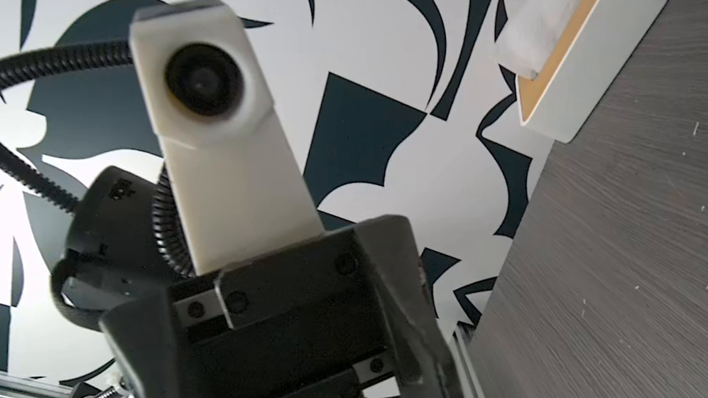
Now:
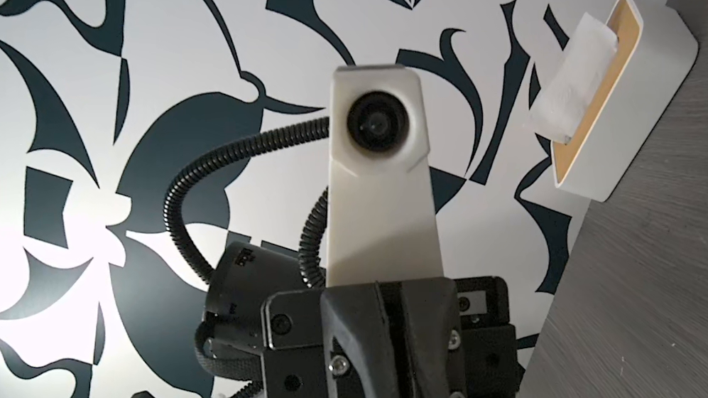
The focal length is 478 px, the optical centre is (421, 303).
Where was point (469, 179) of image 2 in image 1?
[430, 113]
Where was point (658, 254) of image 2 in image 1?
[624, 198]
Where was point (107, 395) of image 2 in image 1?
[31, 339]
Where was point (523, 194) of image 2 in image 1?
[484, 132]
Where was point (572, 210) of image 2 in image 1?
[534, 150]
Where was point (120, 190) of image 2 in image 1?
[32, 106]
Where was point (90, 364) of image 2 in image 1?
[8, 306]
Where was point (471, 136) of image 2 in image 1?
[433, 66]
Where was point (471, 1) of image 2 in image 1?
out of view
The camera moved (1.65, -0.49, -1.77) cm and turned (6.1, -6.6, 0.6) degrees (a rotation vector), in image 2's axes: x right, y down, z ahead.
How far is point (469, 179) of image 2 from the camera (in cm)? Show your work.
Match in image 1: (430, 113)
Lens distortion: small, but non-square pixels can throw off triangulation
Depth ≈ 67.1 cm
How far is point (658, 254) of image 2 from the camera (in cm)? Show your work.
Match in image 1: (624, 198)
Lens distortion: small
With the camera's turn undone = (624, 198) rotated by (-6.1, 6.6, -0.6) degrees = (687, 243)
Parallax in x = 687 - 658 = 29 px
Pixels from centre = 687 - 421 = 266 px
Depth = (focal length · move right - pixels from centre · move ahead) / parallax = (478 · 1.65 - 266 · (-1.77)) / 29 = (788.7 - (-470.82)) / 29 = 1259.52 / 29 = 43.4 cm
